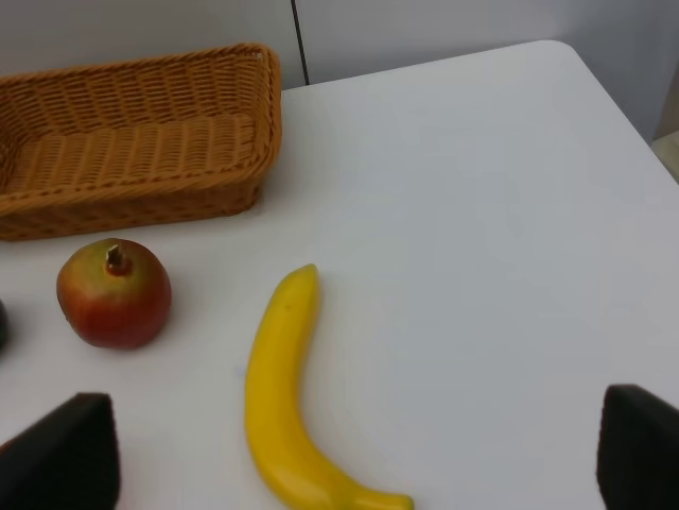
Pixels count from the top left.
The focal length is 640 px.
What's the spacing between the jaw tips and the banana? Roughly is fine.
25 cm
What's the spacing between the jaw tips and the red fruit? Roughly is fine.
33 cm
